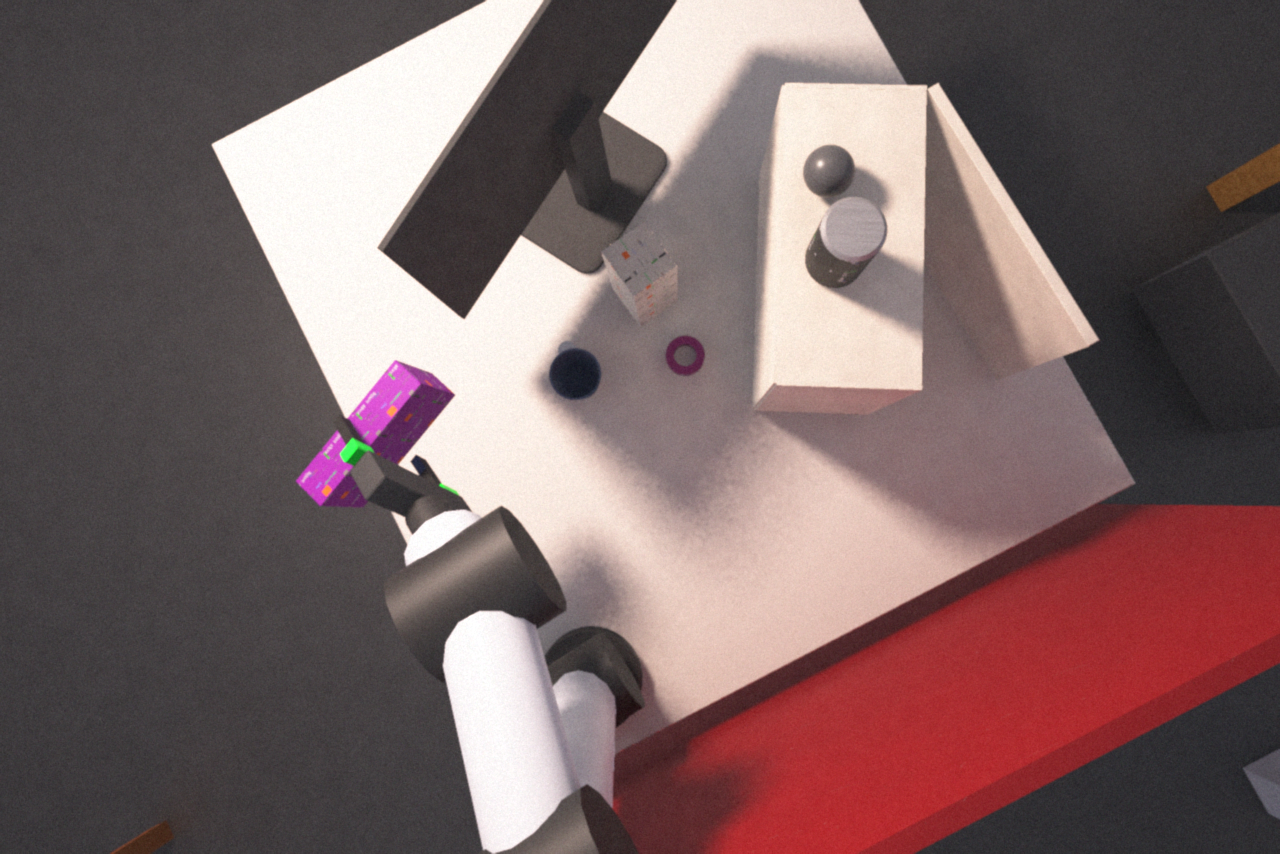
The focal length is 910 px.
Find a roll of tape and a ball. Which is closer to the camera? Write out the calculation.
Roll of tape: pixel (689, 343), depth ≈ 129.7 cm
Ball: pixel (829, 171), depth ≈ 97.3 cm
Depths: 97.3 < 129.7
Closer: ball
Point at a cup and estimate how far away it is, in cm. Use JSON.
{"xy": [575, 374], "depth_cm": 131.6}
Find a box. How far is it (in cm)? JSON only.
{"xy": [380, 429], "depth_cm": 95.0}
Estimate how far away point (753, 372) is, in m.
1.307
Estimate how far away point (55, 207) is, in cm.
228.9
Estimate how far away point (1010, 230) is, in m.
1.027
